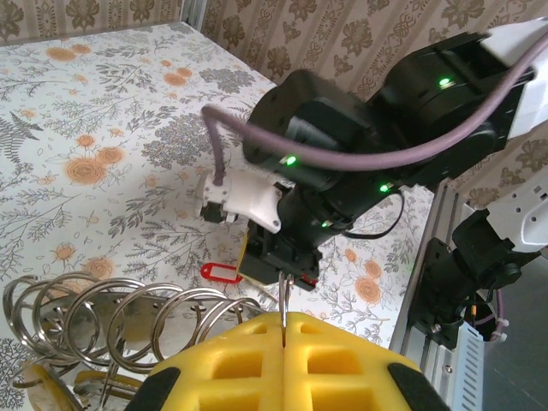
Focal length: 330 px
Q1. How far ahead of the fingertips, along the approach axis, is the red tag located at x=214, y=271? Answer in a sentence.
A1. The along-axis distance from the fingertips to the red tag located at x=214, y=271 works out to 23.0 centimeters.

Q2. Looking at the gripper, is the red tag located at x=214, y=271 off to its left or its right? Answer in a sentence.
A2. To center on the red tag located at x=214, y=271, the arm must translate left.

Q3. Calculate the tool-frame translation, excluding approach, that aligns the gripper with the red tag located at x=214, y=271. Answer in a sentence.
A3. To line the gripper up with the red tag located at x=214, y=271 in its own frame, it should move 7.2 centimeters to the left and 15.4 centimeters down.

